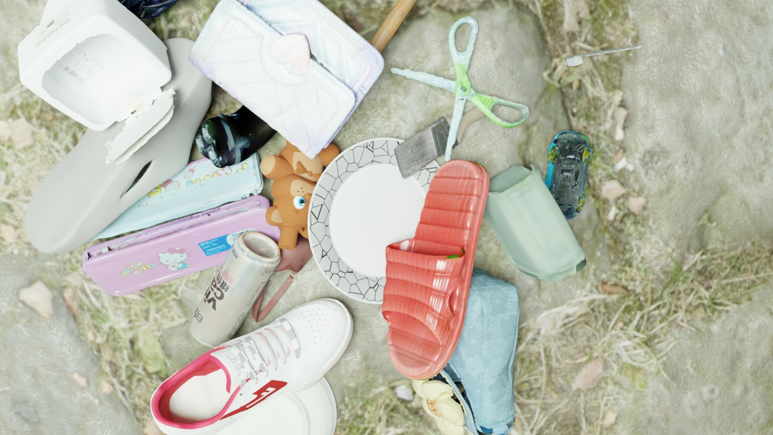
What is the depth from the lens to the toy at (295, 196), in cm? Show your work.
Edges: (330, 143), (290, 250)
Physical span across the line of sight ≈ 12.5 cm
Span in pixels = √((330 - 290)² + (250 - 143)²) = 114 px
Focal length ≈ 550 px
Depth = focal length × physical span / span in pixels = 550 × 12.5 / 114 = 60.3 cm
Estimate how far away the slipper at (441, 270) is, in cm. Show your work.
Edges: (451, 160), (409, 378)
Physical span across the line of sight ≈ 24.0 cm
Span in pixels = √((451 - 409)² + (378 - 160)²) = 222 px
Depth = focal length × physical span / span in pixels = 550 × 24.0 / 222 = 59.5 cm
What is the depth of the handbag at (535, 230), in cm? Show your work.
Edges: (499, 173), (561, 279)
Physical span across the line of sight ≈ 14.1 cm
Span in pixels = √((561 - 499)² + (279 - 173)²) = 123 px
Depth = focal length × physical span / span in pixels = 550 × 14.1 / 123 = 63.0 cm
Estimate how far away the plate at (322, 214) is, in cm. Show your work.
Edges: (399, 139), (335, 288)
Physical span across the line of sight ≈ 18.7 cm
Span in pixels = √((399 - 335)² + (288 - 139)²) = 162 px
Depth = focal length × physical span / span in pixels = 550 × 18.7 / 162 = 63.5 cm
